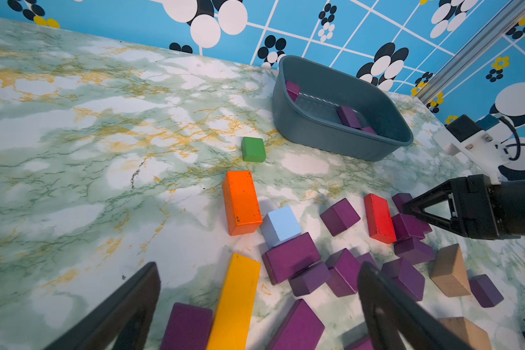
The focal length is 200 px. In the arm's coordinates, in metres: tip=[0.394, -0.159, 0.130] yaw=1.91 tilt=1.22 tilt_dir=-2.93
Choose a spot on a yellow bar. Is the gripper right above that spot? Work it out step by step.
Yellow bar: pixel (237, 301)
Where the gripper would land: (212, 307)
Gap right in the image ≈ 0.019 m
Gap up in the image ≈ 0.003 m
Image right, in the arm's axes = (cos(yaw), sin(yaw)) = (cos(1.91), sin(1.91)) = (-0.333, 0.943)
Image up, in the arm's axes = (-sin(yaw), cos(yaw)) = (-0.943, -0.333)
Move = gap right × image right + gap up × image up = 0.019 × (-0.333, 0.943) + 0.003 × (-0.943, -0.333) = (-0.009, 0.017) m
Goal = tip + move = (0.394, -0.159) + (-0.009, 0.017) = (0.385, -0.142) m
Length of the move = √((-0.009)² + 0.017²) = 0.019 m
Lined up (within 0.02 m)? 0.019 < 0.02, so yes
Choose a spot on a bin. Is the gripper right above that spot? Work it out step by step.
Bin: pixel (316, 131)
Where the gripper would land: (212, 307)
Gap right in the image ≈ 0.118 m
Gap up in the image ≈ 0.202 m
Image right, in the arm's axes = (cos(yaw), sin(yaw)) = (cos(1.91), sin(1.91)) = (-0.333, 0.943)
Image up, in the arm's axes = (-sin(yaw), cos(yaw)) = (-0.943, -0.333)
Move = gap right × image right + gap up × image up = 0.118 × (-0.333, 0.943) + 0.202 × (-0.943, -0.333) = (-0.230, 0.044) m
Goal = tip + move = (0.394, -0.159) + (-0.230, 0.044) = (0.164, -0.115) m
Length of the move = √((-0.230)² + 0.044²) = 0.234 m
Lined up (within 0.02 m)? 0.234 ≥ 0.02, so no
